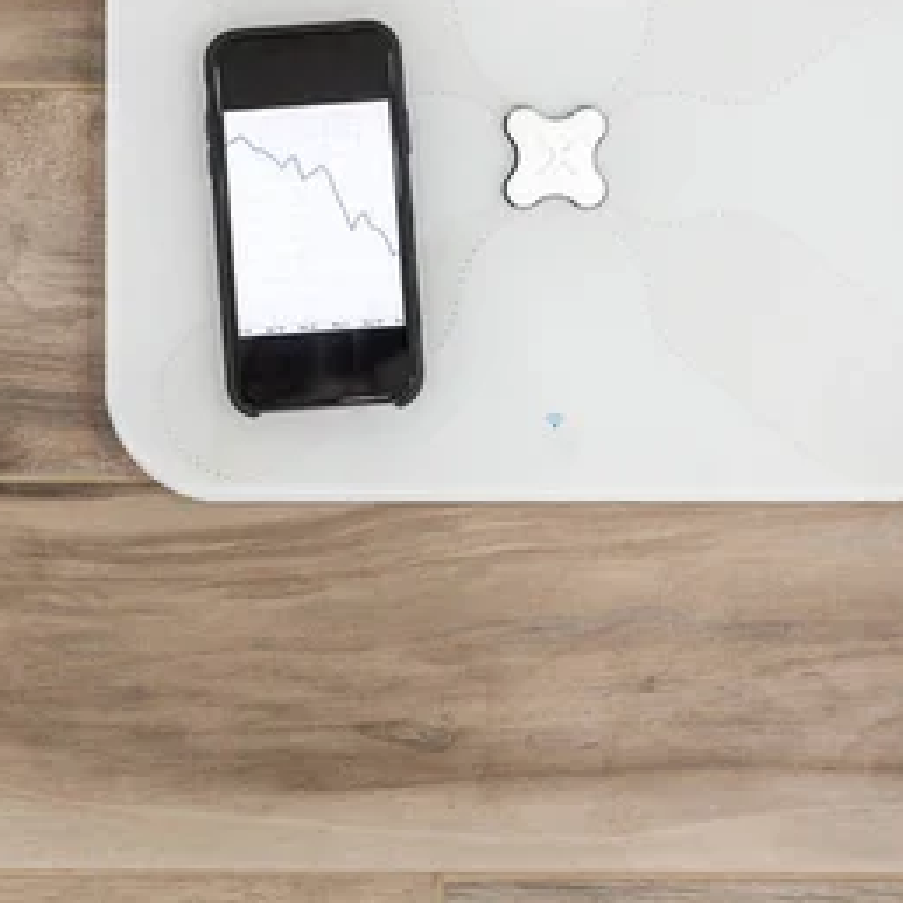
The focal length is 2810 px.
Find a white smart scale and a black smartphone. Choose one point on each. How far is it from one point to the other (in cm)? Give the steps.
White smart scale: pixel (589, 148), depth ≈ 104.1 cm
Black smartphone: pixel (313, 215), depth ≈ 102.6 cm
Gap across the image ≈ 10.5 cm
Depth gap = 104.1 − 102.6 = 1.5 cm
Straight-line distance = √(gap across the image² + depth gap²) = √(10.5² + 1.5²) = 10.6 cm
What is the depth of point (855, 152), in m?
1.043
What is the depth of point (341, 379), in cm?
102.7
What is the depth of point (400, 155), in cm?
102.8
